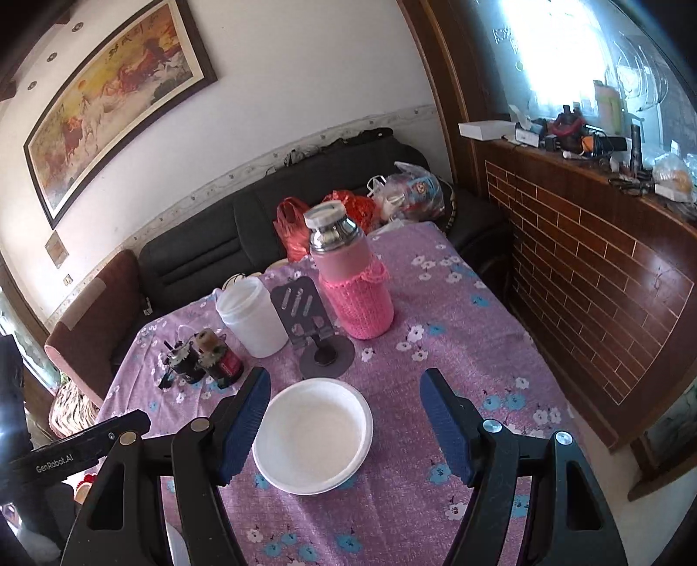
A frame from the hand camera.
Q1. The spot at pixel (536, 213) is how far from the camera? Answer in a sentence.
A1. As far as I can tell, the spot at pixel (536, 213) is 71.2 centimetres from the camera.

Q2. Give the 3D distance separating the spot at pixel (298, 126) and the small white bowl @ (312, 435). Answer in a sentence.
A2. The distance from the spot at pixel (298, 126) to the small white bowl @ (312, 435) is 156.7 centimetres.

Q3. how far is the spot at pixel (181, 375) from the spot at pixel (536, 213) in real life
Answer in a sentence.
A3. Going straight from the spot at pixel (536, 213) to the spot at pixel (181, 375) covers 109.4 centimetres.

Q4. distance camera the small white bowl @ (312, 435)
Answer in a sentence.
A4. The depth of the small white bowl @ (312, 435) is 28.1 centimetres.

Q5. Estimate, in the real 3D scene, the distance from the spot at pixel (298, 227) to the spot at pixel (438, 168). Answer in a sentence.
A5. The direct distance between the spot at pixel (298, 227) and the spot at pixel (438, 168) works out to 107.5 centimetres.

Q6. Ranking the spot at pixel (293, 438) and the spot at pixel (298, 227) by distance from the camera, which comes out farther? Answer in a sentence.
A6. Comparing how far the spot at pixel (293, 438) and the spot at pixel (298, 227) are from the camera, the farther is the spot at pixel (298, 227).

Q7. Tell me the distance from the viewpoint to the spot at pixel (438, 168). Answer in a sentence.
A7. The spot at pixel (438, 168) has a depth from the camera of 150.3 centimetres.

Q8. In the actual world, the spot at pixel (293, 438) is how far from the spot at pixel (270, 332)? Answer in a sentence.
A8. The distance of the spot at pixel (293, 438) from the spot at pixel (270, 332) is about 17.3 centimetres.

